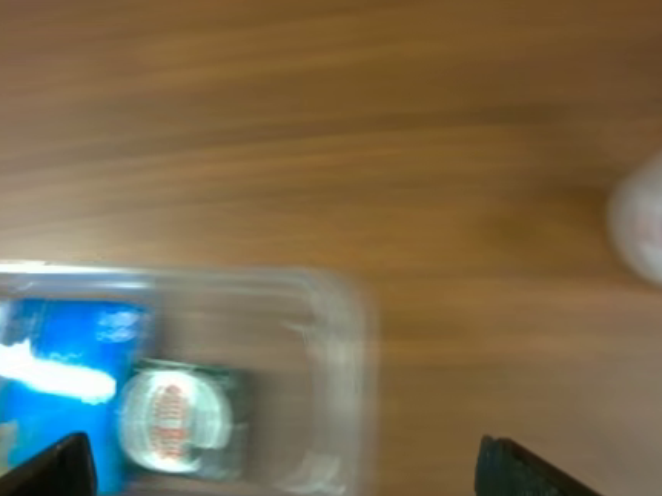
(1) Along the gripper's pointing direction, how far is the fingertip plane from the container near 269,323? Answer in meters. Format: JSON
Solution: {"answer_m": 0.206}
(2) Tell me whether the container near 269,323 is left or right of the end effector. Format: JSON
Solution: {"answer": "left"}
